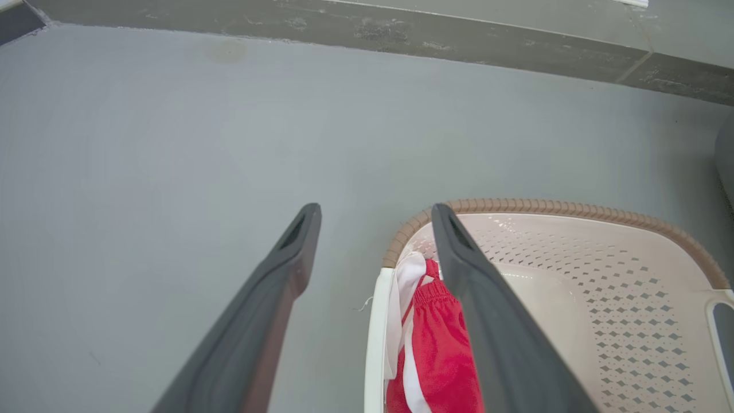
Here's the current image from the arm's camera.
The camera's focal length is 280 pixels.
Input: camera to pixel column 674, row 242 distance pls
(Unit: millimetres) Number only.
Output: 227
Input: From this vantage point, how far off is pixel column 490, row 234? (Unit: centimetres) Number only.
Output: 26.3
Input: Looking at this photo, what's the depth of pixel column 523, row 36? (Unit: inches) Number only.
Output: 16.6
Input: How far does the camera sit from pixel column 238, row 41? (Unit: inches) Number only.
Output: 18.0
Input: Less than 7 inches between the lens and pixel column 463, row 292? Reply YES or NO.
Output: YES
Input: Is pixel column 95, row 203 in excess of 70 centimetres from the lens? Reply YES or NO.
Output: NO
